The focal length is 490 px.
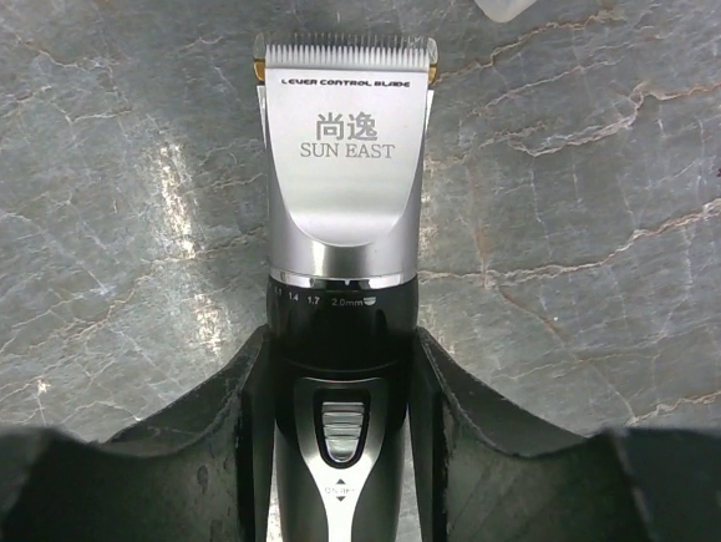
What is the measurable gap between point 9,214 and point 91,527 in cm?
13.7

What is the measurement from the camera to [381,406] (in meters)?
0.125

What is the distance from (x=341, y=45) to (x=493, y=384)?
4.69 inches

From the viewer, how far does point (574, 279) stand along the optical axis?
16.0cm

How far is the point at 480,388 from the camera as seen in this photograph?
97 millimetres

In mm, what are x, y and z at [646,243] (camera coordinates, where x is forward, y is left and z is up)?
(158, -93, 9)

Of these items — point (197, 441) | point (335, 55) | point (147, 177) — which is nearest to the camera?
point (197, 441)

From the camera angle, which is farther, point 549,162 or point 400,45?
point 549,162

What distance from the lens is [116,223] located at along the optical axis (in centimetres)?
14.5

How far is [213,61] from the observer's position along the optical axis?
134 mm

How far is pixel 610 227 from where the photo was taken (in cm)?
15.6

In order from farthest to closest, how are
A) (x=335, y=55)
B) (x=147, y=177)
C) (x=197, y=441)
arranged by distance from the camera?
(x=147, y=177) > (x=335, y=55) > (x=197, y=441)

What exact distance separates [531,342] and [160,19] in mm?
150

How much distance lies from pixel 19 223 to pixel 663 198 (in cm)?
19.8

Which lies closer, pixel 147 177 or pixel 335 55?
pixel 335 55

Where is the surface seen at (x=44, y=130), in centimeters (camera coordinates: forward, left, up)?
(13.6, 9.0, 4.0)

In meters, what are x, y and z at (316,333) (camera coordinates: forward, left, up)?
(0.118, 0.011, -0.015)

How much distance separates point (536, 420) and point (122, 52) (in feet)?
0.449

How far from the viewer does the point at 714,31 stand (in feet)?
0.462

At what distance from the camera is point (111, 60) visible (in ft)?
0.434

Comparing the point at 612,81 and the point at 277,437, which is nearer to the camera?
the point at 277,437

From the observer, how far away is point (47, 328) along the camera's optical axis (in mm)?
153

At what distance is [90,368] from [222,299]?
0.051m
